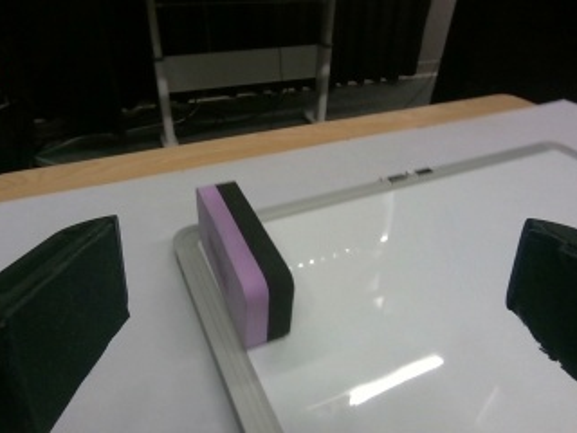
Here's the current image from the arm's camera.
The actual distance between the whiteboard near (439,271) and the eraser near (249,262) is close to 0.150m.
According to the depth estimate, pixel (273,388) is 0.206m from the camera.
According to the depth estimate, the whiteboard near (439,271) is 0.283m from the camera.
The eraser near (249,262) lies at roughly 0.208m from the camera.
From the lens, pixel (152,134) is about 1.899m away.
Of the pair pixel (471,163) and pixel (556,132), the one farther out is pixel (556,132).
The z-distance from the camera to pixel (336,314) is 0.247m.
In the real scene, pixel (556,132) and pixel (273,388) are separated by 0.513m, point to point.
